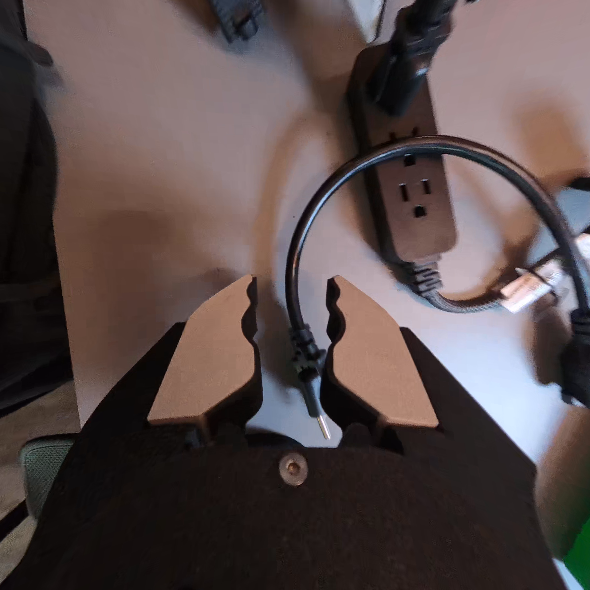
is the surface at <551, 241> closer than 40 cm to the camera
yes
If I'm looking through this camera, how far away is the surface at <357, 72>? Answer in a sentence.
It's 13.5 cm away.
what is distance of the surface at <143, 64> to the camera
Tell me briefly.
Somewhere near 15.5 cm.
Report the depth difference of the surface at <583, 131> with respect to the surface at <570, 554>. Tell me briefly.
-2.8 cm, approximately.
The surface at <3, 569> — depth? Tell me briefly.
Depth: 103.9 cm.
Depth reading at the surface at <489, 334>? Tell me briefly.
Depth: 17.4 cm.
